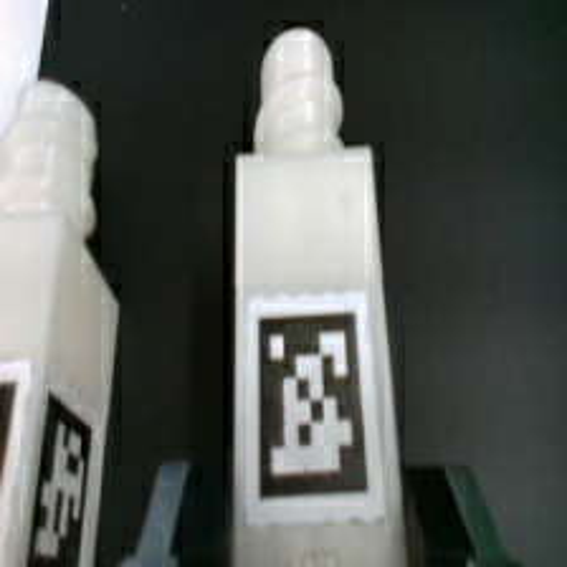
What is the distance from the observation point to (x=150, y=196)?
0.406 feet

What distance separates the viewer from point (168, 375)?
0.110m

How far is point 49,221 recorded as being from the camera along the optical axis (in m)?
0.087

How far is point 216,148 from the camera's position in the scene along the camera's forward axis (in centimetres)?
12.8

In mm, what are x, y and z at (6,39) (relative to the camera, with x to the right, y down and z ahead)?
(-99, -47, 140)

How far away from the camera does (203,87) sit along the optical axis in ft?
0.439

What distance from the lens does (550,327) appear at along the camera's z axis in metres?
0.112

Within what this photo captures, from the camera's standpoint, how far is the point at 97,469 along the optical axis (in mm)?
100

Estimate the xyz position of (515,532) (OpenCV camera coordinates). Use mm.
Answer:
(56, 35, 99)

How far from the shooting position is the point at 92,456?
0.322ft

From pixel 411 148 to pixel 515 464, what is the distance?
0.059 metres

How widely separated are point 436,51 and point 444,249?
1.67 inches

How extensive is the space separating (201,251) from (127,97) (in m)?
0.043

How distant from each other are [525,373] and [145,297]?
106mm

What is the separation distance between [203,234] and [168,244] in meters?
0.011

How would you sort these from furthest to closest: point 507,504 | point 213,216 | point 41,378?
point 213,216 > point 507,504 > point 41,378

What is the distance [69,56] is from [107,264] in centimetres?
5.0

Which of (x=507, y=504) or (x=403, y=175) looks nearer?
(x=507, y=504)

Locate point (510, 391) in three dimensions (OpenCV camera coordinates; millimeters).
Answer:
(60, 17, 107)

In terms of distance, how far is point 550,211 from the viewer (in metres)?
0.120

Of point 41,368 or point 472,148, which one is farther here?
point 472,148

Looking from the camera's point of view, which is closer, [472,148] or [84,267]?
[84,267]

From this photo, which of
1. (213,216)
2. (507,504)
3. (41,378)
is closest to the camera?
(41,378)
